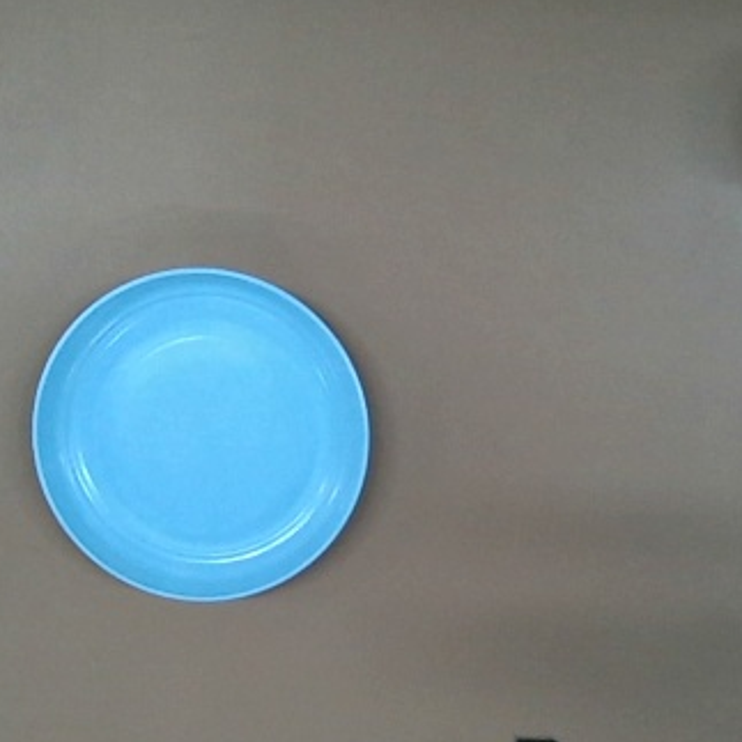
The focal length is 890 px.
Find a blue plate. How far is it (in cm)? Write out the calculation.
Pixel: (203, 414)
Edges: (33, 435), (368, 435)
Apparent span = 368 - 33 = 335 px
True span ≈ 19.9 cm
Depth = focal length · true span / apparent span = 890 · 19.9 / 335 = 52.9 cm
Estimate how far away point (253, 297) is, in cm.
52.4
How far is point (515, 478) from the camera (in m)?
0.549
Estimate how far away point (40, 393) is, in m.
0.520
